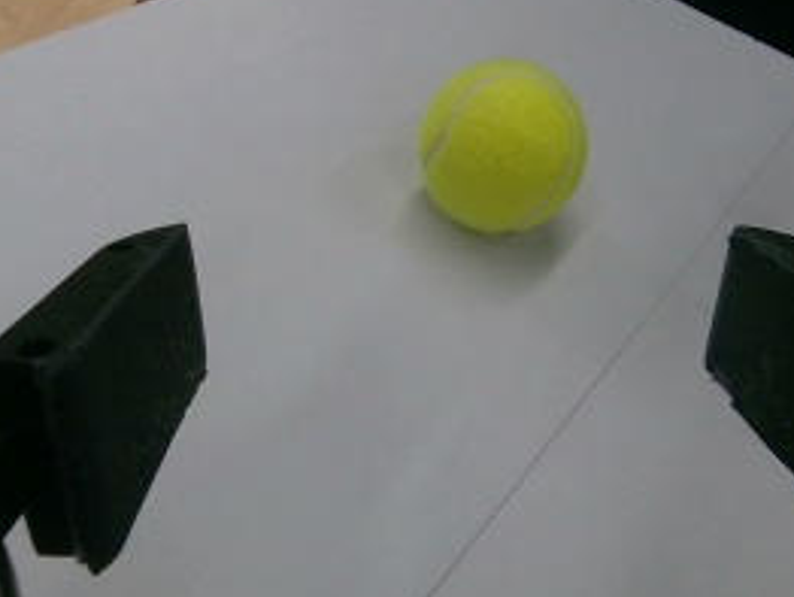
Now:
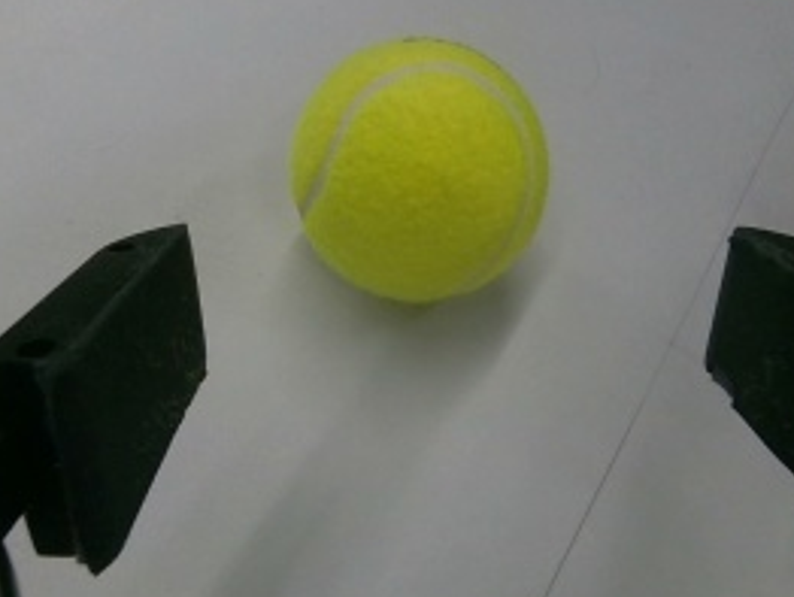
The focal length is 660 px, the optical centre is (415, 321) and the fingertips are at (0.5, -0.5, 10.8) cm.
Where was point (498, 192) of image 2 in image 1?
[553, 150]
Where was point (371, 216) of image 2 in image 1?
[472, 159]
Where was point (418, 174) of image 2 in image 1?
[505, 133]
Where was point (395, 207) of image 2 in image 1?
[488, 154]
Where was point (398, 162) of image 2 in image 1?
[493, 125]
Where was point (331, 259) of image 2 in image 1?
[441, 193]
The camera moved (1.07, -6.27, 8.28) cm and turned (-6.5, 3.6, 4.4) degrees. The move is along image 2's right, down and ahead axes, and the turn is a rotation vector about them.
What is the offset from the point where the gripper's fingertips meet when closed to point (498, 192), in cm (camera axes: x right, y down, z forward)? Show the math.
In image 1: (553, 150)
Lens distortion: small
Corrected for the turn = (553, 150) rotated by (6.5, -3.6, -4.4) degrees = (498, 61)
Disparity in y = 61 − 192 = -131 px
Pixels from centre = 61 − 321 = -260 px
Depth = (focal length × move down − pixels from centre × move ahead) / disparity = (660 × (-6.27) − (-260) × 8.28) / (-131) = (-4138.2 − (-2152.8)) / (-131) = -1985.4 / (-131) = 15.2 cm
Right of the camera = (x − centre x) × depth / focal length = (498 − 415) × 15.2 / 660 = 1.9 cm
Down from the camera = (y − centre y) × depth / focal length = (192 − 321) × 15.2 / 660 = -3.0 cm
From the fingertips = (right, down, depth) − fingertips = (1.9, -3.0, 15.2) − (0.5, -0.5, 10.8) = (1.4, -2.5, 4.4) cm
Between the fingers? no
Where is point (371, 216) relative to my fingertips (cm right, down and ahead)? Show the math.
In image 1: (472, 159)
Lens distortion: small
Corrected for the turn = (472, 159) rotated by (6.5, -3.6, -4.4) degrees = (416, 75)
Disparity in y = 75 − 216 = -141 px
Pixels from centre = 75 − 321 = -246 px
Depth = (focal length × move down − pixels from centre × move ahead) / disparity = (660 × (-6.27) − (-246) × 8.28) / (-141) = (-4138.2 − (-2036.88)) / (-141) = -2101.32 / (-141) = 14.9 cm
Right of the camera = (x − centre x) × depth / focal length = (371 − 415) × 14.9 / 660 = -1.0 cm
Down from the camera = (y − centre y) × depth / focal length = (216 − 321) × 14.9 / 660 = -2.4 cm
From the fingertips = (right, down, depth) − fingertips = (-1.0, -2.4, 14.9) − (0.5, -0.5, 10.8) = (-1.5, -1.9, 4.1) cm
Between the fingers? no
